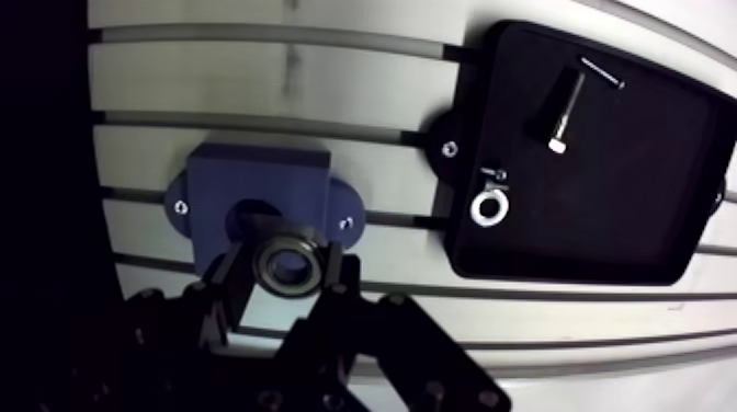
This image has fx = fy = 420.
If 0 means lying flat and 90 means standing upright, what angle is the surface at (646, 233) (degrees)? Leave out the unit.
1

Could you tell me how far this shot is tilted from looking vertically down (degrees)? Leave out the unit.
26

